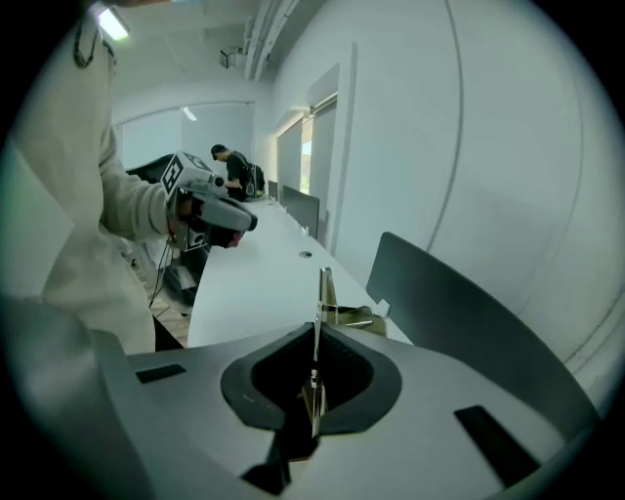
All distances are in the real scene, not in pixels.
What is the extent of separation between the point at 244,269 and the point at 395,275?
580mm

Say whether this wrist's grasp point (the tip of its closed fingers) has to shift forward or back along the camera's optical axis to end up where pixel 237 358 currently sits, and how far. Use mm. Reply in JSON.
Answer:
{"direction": "back", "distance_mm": 51}

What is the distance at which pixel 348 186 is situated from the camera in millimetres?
663

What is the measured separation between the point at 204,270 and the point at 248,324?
1.225 ft

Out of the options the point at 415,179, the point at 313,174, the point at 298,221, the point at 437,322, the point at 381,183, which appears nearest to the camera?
the point at 437,322

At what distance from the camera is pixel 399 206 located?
0.443 metres

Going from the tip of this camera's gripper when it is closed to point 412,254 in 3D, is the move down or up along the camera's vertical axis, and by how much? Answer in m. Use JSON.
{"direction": "up", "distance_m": 0.040}

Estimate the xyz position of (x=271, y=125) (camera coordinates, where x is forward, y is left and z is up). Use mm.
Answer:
(1991, 699, 2069)

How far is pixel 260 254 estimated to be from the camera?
28.53 inches

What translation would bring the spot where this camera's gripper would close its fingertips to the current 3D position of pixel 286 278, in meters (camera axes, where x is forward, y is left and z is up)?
(0.470, 0.102, -0.066)

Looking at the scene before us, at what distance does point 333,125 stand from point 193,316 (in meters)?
1.363

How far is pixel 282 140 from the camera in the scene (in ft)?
6.414

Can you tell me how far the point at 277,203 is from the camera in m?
1.766

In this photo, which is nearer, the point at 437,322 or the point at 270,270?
the point at 437,322

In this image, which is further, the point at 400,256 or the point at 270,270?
the point at 270,270

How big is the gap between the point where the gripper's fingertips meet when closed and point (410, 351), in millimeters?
74

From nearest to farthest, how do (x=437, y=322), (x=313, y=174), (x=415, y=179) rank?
(x=437, y=322) → (x=415, y=179) → (x=313, y=174)

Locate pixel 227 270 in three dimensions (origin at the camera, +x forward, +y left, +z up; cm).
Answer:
(58.7, 37.9, -9.6)

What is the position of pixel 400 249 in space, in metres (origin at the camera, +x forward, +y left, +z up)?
(0.347, -0.224, -0.001)

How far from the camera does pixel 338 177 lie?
68.8cm

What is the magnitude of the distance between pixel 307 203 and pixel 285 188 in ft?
1.842

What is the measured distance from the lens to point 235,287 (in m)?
0.507

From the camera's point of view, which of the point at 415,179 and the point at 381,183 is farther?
the point at 381,183

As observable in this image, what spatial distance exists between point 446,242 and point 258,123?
10.187ft

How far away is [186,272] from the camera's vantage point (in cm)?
72.8

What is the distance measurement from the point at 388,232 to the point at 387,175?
0.241 m

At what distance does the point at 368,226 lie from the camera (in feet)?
1.947
